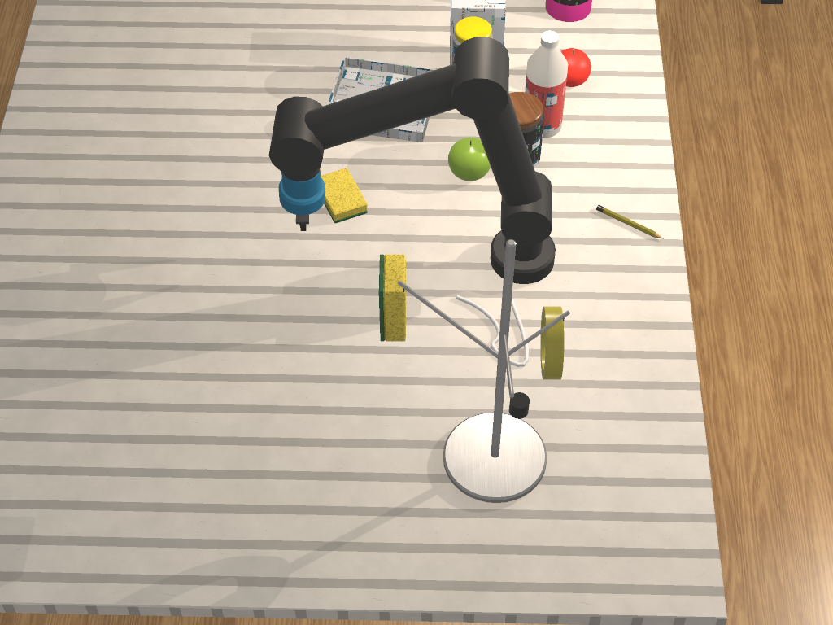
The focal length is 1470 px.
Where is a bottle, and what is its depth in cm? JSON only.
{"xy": [548, 81], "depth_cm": 249.7}
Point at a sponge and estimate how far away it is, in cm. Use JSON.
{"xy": [392, 298], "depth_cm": 200.5}
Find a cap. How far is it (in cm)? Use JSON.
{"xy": [519, 405], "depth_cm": 180.8}
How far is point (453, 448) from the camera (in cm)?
218.4
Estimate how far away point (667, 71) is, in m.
3.683
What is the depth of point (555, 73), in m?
2.489
